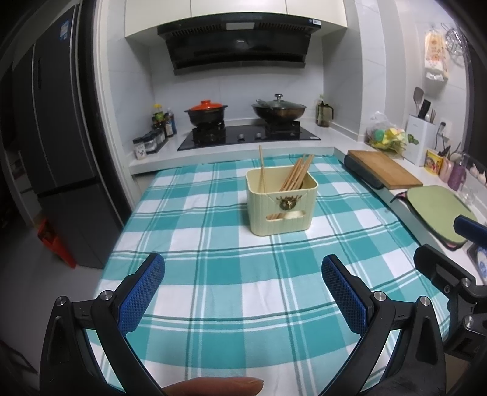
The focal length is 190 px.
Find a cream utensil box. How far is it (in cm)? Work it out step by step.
Position in the image: (296, 204)
Opposite edges: (247, 203), (316, 198)
Apparent size = √((316 - 247)² + (203 - 198)²) = 69 px
Real size ≈ 16.0 cm
Distance = focal length · real size / apparent size = 190 · 16.0 / 69 = 44.1 cm
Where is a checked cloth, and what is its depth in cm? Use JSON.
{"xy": [240, 303], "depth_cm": 31.5}
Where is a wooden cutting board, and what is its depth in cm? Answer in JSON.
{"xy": [384, 168], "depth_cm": 56.7}
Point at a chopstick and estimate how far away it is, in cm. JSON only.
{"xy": [262, 174], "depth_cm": 49.7}
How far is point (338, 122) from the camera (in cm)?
107.7
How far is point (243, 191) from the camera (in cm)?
63.5
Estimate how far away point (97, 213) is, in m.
0.865
